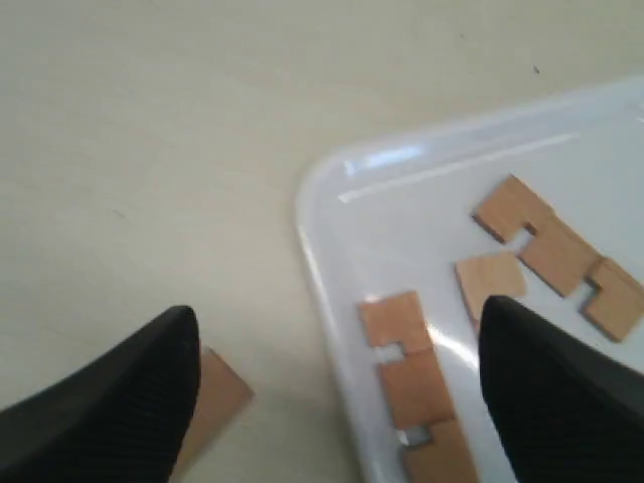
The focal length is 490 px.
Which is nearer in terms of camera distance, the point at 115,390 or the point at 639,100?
the point at 115,390

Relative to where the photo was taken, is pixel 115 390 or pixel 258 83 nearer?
pixel 115 390

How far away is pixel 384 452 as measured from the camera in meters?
0.202

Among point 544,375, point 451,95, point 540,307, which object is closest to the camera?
point 544,375

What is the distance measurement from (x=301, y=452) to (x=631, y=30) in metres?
0.250

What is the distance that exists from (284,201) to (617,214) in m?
0.149

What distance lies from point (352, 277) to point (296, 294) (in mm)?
26

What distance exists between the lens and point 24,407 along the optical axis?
0.238ft

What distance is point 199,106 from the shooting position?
24.1cm

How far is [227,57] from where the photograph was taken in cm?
24.5

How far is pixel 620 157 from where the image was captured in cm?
22.8

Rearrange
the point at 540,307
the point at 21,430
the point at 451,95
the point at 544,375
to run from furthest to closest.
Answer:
the point at 451,95 → the point at 540,307 → the point at 544,375 → the point at 21,430

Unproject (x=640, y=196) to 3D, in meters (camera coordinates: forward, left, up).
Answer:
(0.223, -0.142, 0.011)

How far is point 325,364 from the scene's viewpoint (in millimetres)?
214

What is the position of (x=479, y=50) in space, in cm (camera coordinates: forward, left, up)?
(24.3, -7.7, 8.3)

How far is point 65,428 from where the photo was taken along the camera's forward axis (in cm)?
6.5

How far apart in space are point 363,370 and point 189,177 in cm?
11.8

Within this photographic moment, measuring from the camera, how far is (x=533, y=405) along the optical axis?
9.3 cm

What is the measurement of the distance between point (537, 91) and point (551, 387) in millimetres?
187

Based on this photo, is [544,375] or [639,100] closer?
[544,375]

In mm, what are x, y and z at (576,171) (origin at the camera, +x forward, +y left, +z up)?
(227, -116, 23)

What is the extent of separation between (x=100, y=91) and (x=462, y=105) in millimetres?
175

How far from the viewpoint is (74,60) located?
0.808 ft
